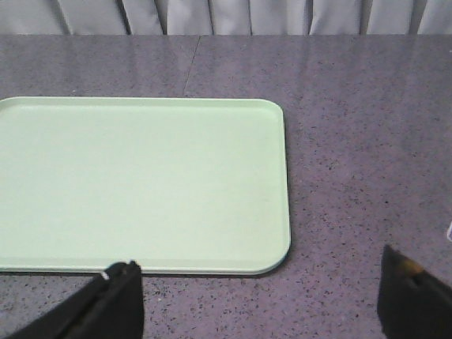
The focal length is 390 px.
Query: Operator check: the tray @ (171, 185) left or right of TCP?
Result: Going by the photo, left.
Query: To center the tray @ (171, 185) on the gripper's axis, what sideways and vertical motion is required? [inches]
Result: Move the gripper 3.4 inches left and 3.0 inches down.
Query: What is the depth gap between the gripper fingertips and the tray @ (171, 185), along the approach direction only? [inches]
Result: 10.9 inches from the fingertips.
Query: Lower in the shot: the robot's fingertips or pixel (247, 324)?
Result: In the shot, pixel (247, 324) appears lower than the robot's fingertips.
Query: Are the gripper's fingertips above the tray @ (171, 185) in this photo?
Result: No.
